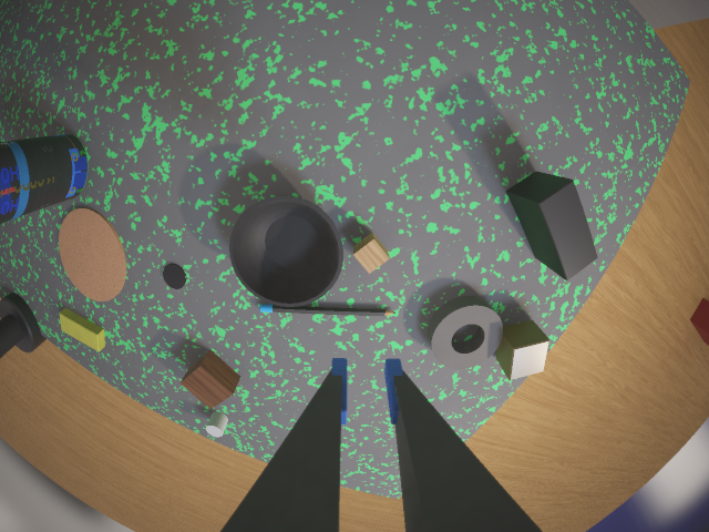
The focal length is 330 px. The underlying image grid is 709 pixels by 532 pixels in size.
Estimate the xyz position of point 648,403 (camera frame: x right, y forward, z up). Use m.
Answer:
(2.138, 1.563, -1.003)

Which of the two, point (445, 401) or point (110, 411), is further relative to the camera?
point (110, 411)

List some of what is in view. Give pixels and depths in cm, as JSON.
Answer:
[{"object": "box", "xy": [554, 222], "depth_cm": 20.2}, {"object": "block", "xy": [211, 379], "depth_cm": 28.4}, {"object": "coin", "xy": [174, 276], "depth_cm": 27.3}, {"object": "bowl", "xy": [286, 251], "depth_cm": 26.3}, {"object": "cube", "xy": [370, 253], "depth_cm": 24.7}, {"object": "pencil", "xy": [325, 310], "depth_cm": 28.0}]

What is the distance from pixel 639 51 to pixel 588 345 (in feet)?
5.141

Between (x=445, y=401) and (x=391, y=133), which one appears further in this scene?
(x=445, y=401)

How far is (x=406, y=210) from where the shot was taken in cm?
25.6

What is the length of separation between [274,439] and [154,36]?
1.447 ft

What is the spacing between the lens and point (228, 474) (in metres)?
1.669

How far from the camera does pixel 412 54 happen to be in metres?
0.211

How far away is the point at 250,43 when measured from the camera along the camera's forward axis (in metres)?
0.206

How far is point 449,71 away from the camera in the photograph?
21.6cm

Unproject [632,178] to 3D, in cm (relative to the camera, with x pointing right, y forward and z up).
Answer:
(27.9, 24.0, 8.7)

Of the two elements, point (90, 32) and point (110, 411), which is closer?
point (90, 32)

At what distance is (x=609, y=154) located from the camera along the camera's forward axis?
0.764ft

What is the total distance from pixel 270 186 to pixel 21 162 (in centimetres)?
21.3

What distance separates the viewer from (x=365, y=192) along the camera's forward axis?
0.251 meters

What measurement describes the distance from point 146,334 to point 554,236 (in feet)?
1.276

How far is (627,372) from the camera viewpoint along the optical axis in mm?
1423
